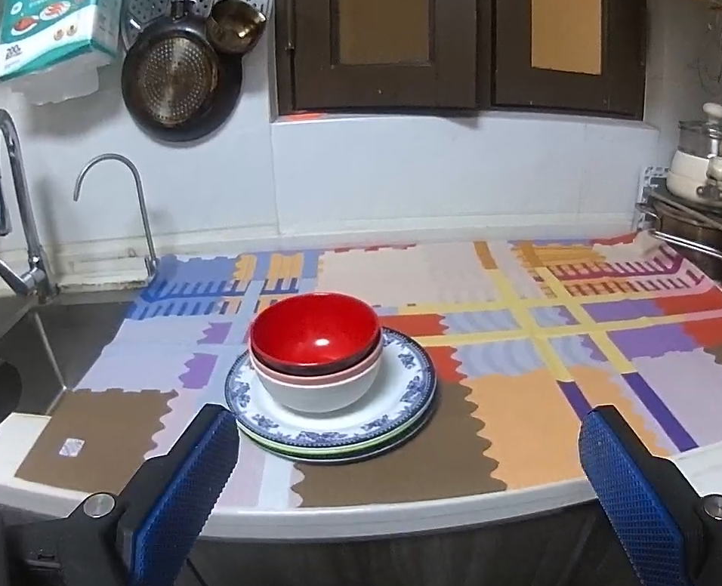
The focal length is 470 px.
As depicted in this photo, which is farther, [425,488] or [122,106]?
[122,106]

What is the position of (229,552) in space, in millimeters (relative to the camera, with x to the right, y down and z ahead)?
(-134, 251, 391)

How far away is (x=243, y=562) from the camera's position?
40.1 centimetres

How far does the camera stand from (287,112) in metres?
0.813

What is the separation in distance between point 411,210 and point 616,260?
0.401 metres

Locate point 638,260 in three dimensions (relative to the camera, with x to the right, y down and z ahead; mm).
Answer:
(527, -58, 774)

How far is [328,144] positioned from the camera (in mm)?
789

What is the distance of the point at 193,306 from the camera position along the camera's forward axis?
0.701 meters

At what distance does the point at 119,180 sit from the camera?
31.31 inches

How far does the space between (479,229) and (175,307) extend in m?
0.563

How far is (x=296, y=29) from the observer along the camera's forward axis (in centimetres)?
75.0

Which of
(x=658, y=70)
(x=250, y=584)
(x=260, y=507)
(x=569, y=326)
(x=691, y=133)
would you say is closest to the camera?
(x=260, y=507)

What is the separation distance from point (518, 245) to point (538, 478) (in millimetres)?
569

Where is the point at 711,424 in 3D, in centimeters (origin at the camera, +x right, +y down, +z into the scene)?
(36.8, 14.7, 37.9)

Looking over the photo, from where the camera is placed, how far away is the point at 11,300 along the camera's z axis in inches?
31.39

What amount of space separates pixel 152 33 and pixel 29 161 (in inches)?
15.31

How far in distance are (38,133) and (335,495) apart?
0.881 meters

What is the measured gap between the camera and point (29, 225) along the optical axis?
0.724 meters

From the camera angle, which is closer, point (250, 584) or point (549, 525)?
point (549, 525)

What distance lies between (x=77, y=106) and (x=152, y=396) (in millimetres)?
606

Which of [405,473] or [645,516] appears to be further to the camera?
[405,473]

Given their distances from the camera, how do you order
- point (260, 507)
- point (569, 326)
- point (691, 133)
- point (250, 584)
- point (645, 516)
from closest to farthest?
point (645, 516) < point (260, 507) < point (250, 584) < point (569, 326) < point (691, 133)

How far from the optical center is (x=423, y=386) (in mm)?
461
